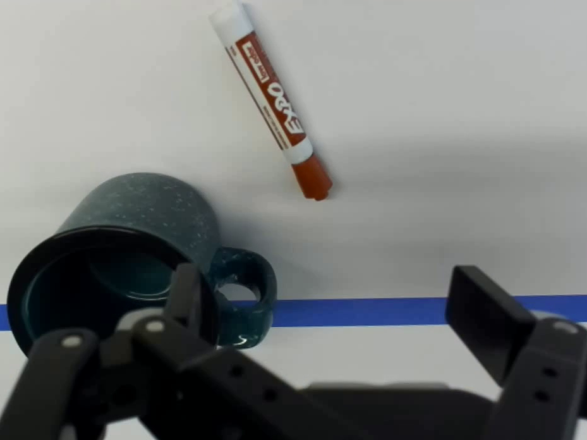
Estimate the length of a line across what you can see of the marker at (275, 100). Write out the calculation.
Real size ≈ 1.7 cm
Opposite edges: (259, 109), (287, 95)
Apparent size = √((287 − 259)² + (109 − 95)²) = 31 px
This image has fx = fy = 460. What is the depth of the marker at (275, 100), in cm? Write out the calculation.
Distance = focal length × real size / apparent size = 460 × 1.7 / 31 = 25.2 cm
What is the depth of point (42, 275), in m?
0.210
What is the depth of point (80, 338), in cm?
10.9
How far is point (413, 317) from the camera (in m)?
0.327
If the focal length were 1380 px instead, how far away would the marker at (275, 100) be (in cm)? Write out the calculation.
Distance = focal length × real size / apparent size = 1380 × 1.7 / 31 = 75.7 cm
